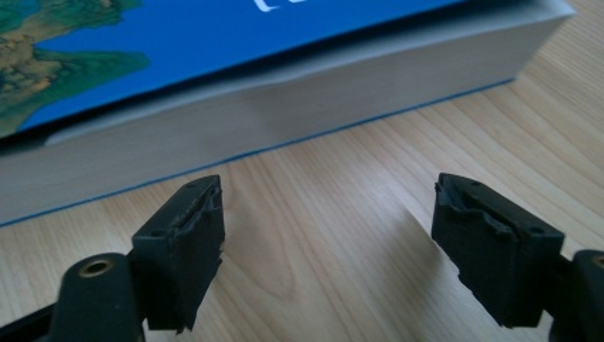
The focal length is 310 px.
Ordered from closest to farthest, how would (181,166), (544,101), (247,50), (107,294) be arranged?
1. (107,294)
2. (247,50)
3. (181,166)
4. (544,101)

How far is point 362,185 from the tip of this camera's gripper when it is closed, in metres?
0.01

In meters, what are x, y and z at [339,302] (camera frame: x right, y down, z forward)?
(0.012, 0.042, 0.097)

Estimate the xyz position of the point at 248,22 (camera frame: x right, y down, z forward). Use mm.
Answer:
(-16, -46, 95)

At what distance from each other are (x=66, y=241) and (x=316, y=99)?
98mm

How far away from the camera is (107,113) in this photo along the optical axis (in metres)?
0.09

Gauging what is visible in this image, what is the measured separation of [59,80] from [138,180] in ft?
0.13

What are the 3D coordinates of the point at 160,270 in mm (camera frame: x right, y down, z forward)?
(-28, 20, 61)

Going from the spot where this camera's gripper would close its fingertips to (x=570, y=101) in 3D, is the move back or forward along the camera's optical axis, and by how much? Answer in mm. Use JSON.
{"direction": "forward", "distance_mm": 21}

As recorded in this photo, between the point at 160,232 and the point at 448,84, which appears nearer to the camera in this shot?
the point at 160,232

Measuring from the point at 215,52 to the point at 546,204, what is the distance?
12.6cm

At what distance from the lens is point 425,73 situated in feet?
0.37

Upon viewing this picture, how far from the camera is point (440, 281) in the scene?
0.10 metres

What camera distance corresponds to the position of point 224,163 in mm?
118

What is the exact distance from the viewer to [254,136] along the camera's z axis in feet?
0.36

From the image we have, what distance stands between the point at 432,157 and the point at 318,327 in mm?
75

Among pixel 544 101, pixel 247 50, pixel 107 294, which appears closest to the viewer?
pixel 107 294

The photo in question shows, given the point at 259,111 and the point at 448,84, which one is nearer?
the point at 259,111

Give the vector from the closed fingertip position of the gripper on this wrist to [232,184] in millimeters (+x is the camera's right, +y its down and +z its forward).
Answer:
(-34, -1, 2)

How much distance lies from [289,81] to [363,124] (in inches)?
1.77

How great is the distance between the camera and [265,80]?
90 millimetres

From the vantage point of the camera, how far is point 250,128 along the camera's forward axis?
0.11 m

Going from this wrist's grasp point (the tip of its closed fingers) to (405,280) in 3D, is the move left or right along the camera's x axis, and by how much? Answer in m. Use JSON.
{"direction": "right", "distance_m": 0.025}

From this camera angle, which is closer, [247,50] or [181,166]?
[247,50]

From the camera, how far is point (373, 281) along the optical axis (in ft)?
0.33

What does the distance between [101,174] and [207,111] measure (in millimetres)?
43

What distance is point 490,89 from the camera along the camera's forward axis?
136mm
